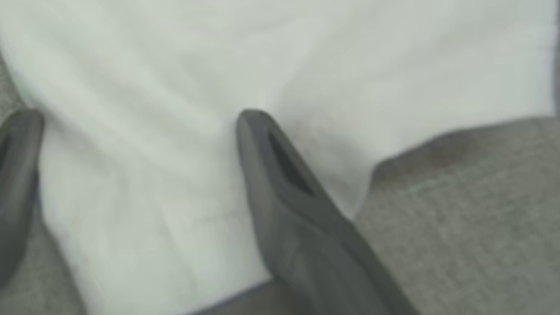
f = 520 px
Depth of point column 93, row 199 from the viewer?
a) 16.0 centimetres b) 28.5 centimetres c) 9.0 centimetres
c
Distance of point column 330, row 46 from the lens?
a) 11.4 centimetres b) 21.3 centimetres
a
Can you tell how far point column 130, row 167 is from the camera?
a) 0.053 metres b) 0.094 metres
b
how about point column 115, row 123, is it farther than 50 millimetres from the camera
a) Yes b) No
a
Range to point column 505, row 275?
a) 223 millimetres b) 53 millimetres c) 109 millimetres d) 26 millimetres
c
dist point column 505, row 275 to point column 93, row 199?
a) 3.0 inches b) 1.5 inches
a
